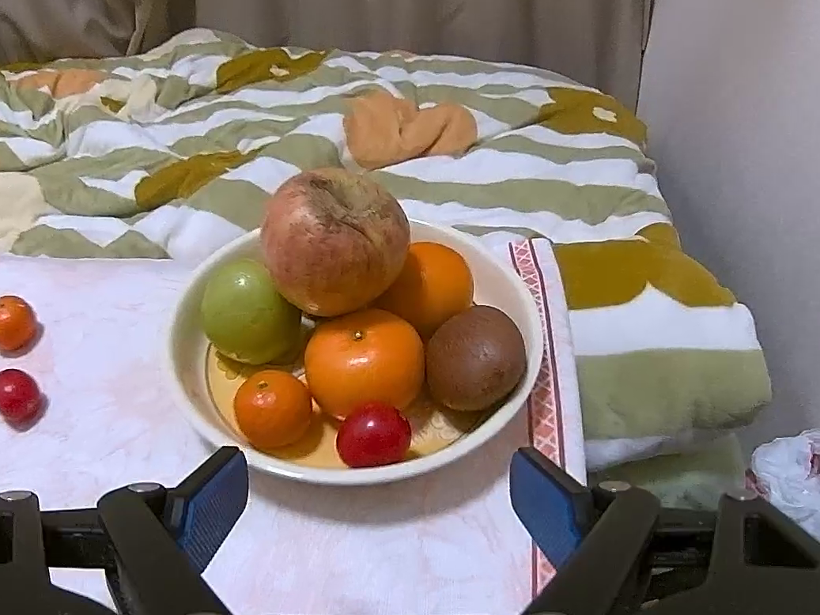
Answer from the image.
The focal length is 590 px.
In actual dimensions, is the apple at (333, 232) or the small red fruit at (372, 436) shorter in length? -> The small red fruit.
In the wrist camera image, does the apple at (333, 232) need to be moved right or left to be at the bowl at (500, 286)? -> Right.
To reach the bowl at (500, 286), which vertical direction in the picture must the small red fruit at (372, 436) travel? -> Up.
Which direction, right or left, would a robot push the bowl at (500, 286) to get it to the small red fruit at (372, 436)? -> Left.
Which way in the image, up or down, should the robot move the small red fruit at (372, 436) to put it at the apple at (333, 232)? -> Up.
